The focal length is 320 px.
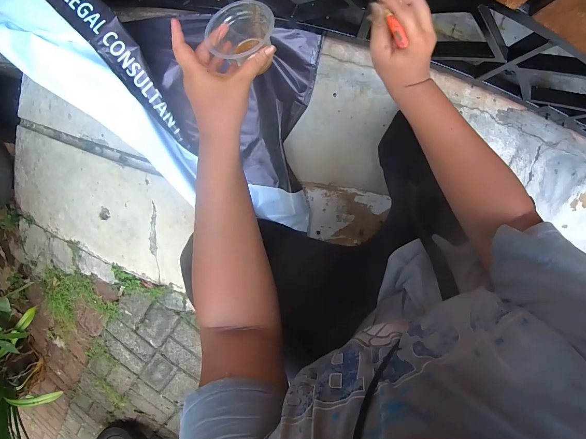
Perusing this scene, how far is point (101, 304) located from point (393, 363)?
1.12 metres

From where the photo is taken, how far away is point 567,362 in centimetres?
13.7

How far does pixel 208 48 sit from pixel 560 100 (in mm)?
766

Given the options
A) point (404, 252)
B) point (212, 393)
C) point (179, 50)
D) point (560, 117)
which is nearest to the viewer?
point (212, 393)

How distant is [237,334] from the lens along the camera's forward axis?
0.37 meters

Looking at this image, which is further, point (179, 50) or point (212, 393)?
point (179, 50)

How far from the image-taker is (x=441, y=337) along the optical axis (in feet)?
0.81

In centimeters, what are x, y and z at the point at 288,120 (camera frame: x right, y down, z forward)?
(-1.4, -23.6, 73.7)

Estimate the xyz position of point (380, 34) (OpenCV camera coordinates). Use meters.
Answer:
(0.097, -0.211, 0.311)

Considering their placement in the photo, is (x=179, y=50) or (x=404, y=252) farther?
(x=404, y=252)

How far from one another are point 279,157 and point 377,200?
0.893 feet

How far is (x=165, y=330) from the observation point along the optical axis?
1.02m

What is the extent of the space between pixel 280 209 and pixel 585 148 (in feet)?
3.27

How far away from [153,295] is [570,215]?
1.40 m

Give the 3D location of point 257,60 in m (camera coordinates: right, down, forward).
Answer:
(-0.047, -0.189, 0.347)

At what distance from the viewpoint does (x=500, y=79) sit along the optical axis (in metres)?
0.64

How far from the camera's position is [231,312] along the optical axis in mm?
372

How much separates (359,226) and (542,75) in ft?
2.38

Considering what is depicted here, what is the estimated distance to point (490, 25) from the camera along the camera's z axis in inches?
15.44

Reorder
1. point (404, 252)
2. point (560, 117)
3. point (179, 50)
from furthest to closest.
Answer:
point (560, 117)
point (404, 252)
point (179, 50)

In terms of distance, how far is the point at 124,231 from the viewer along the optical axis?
897mm

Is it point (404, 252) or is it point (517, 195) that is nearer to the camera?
point (517, 195)

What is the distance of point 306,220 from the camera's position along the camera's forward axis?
82.0cm
